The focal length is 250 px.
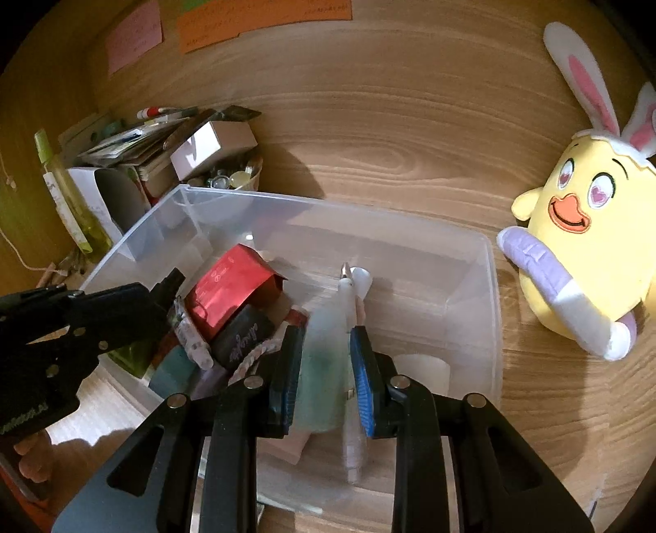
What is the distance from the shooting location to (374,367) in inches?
3.34

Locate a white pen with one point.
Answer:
(347, 297)

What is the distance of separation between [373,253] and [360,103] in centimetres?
15.2

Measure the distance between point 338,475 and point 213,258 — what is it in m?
0.223

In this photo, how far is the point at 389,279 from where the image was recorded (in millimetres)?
195

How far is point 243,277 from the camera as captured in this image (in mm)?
182

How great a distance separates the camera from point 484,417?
0.055 meters

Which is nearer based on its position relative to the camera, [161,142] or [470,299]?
[470,299]

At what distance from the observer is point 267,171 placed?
0.294 m

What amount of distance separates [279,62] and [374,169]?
0.157 meters

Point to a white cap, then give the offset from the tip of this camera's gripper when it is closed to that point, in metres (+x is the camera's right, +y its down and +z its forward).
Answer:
[425,372], offset (0.053, 0.017, -0.010)

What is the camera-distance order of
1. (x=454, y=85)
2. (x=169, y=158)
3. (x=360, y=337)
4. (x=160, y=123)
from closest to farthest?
(x=360, y=337)
(x=454, y=85)
(x=160, y=123)
(x=169, y=158)

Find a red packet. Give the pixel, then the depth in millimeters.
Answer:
[232, 289], 179 millimeters

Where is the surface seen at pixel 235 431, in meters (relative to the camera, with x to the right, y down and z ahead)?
(-0.023, 0.042, 0.055)

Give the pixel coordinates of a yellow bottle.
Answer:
(66, 197)

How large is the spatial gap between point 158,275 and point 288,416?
18.9 centimetres

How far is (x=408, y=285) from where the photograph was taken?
19.3cm

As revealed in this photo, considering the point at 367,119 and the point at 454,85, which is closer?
the point at 454,85

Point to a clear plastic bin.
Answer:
(490, 287)

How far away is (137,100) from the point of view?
238 millimetres

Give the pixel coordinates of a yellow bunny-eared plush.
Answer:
(591, 254)

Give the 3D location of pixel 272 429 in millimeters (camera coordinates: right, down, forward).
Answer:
(-15, 47, 64)

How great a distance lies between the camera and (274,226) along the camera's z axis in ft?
0.638
